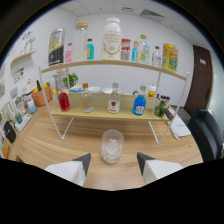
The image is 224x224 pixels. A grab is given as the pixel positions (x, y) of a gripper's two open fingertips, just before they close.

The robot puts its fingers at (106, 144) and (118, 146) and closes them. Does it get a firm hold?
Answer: No

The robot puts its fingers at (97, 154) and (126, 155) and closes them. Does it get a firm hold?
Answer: No

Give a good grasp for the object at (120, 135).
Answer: [[99, 142], [125, 144]]

